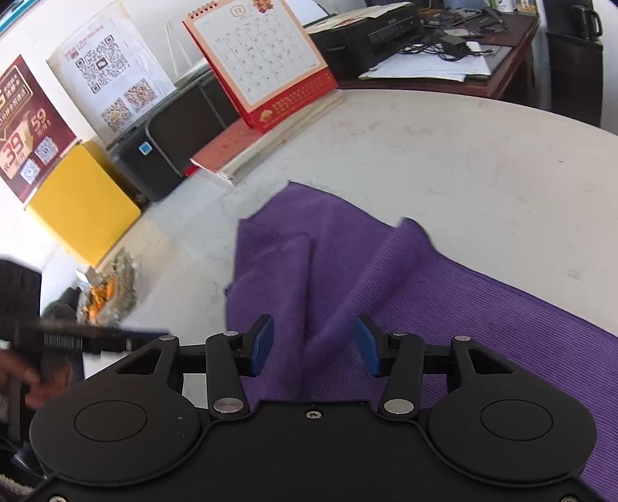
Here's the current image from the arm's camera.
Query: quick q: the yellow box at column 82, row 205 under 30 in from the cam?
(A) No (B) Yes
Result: (B)
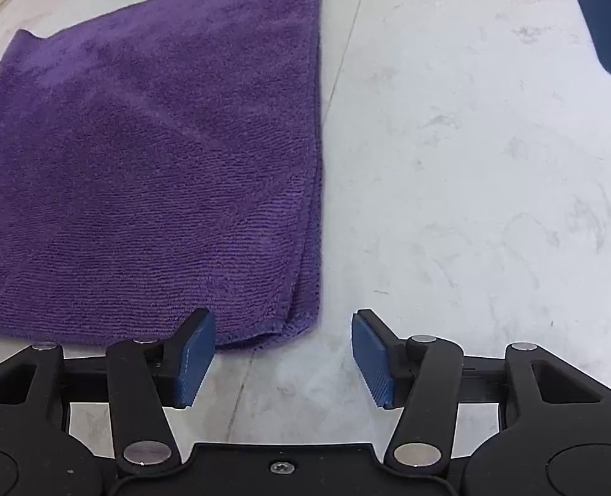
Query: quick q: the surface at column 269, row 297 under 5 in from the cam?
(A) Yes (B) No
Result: (B)
